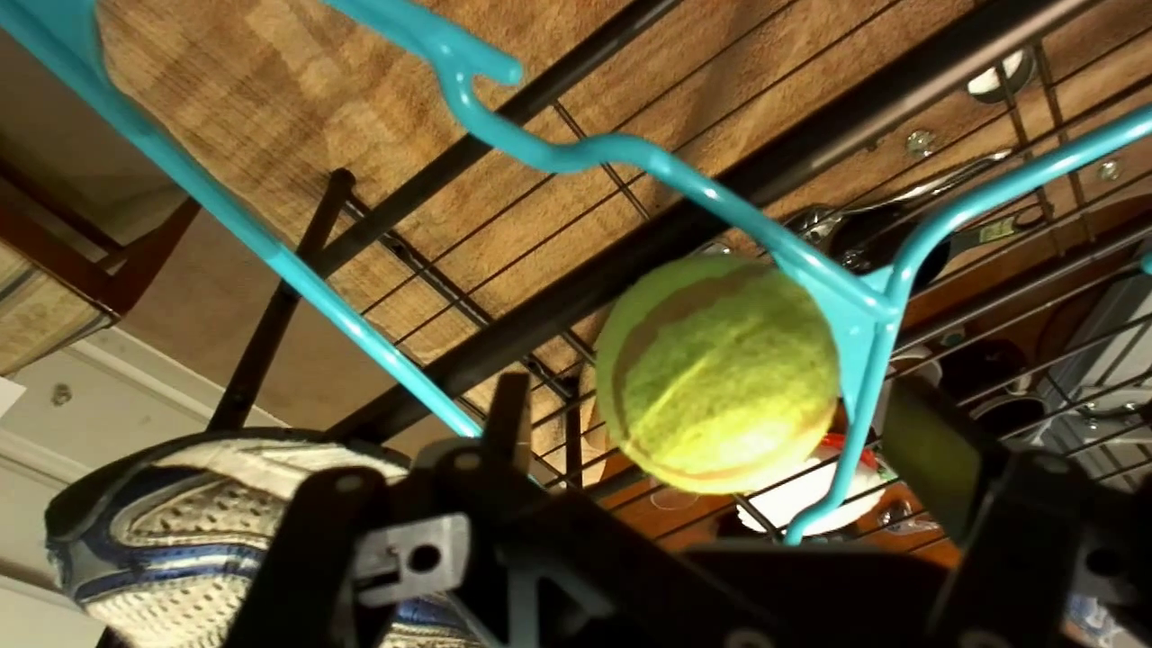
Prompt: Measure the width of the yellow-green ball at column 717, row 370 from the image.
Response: around 5.9 centimeters

